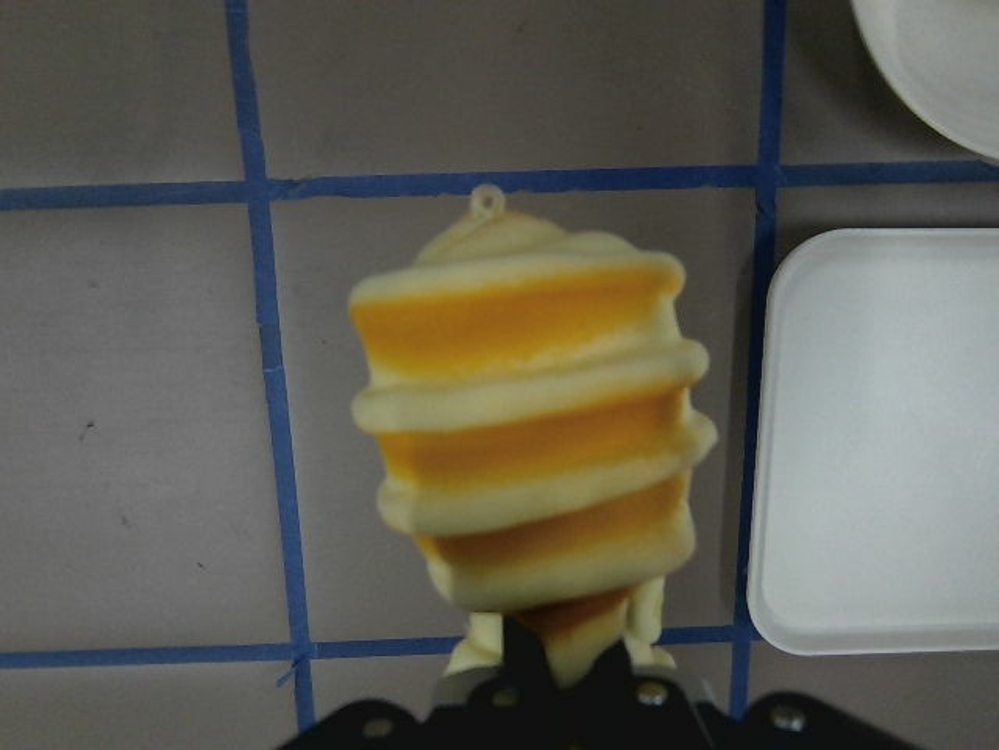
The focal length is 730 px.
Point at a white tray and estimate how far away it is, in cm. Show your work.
Location: (876, 546)
Opposite edges: (873, 230), (873, 650)
Size in pixels = 650 - 230 = 420 px
Actual size ≈ 22.5 cm
Depth = focal length * actual size / size in pixels = 730 * 22.5 / 420 = 39.1 cm
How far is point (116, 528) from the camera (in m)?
0.373
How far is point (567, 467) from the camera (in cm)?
12.1
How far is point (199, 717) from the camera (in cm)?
40.0
